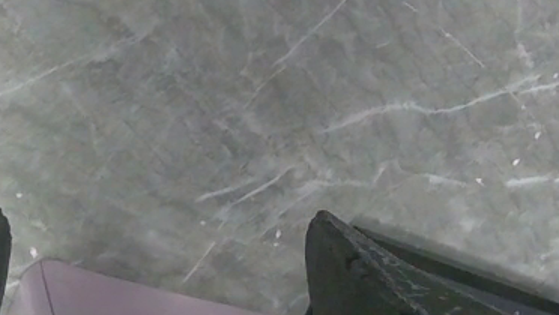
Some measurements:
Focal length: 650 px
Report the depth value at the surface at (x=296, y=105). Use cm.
25.6
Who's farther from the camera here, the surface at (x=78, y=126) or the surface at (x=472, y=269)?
surface at (x=472, y=269)
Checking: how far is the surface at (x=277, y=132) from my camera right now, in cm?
25.5
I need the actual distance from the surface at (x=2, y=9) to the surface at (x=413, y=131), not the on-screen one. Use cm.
17.2
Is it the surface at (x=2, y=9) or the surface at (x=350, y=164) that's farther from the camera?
surface at (x=350, y=164)
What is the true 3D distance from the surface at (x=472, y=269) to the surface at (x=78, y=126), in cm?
19.5
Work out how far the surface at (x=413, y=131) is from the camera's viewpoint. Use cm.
28.3
